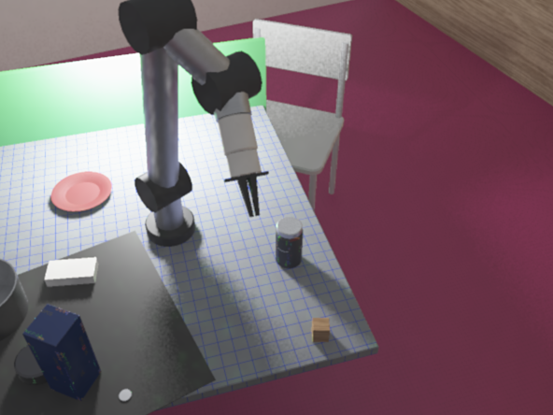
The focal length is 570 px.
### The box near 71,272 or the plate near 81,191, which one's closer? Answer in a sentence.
In the comparison between the plate near 81,191 and the box near 71,272, the closer to the camera is the box.

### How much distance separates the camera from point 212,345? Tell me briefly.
Point 212,345 sits 1.21 m from the camera.

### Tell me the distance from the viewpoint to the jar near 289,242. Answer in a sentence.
Seen from the camera, the jar near 289,242 lies at a depth of 1.29 m.

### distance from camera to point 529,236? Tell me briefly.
The picture puts point 529,236 at a depth of 2.63 m.

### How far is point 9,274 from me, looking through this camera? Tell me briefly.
The depth of point 9,274 is 1.27 m.

